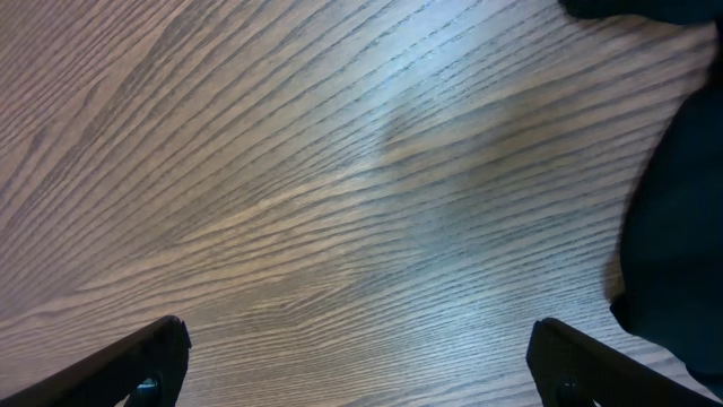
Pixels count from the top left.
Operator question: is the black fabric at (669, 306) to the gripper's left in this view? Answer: no
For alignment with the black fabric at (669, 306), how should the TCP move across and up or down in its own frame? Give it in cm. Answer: right: 15.0 and down: 4.8
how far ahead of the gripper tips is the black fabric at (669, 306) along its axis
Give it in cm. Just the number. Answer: 6.8
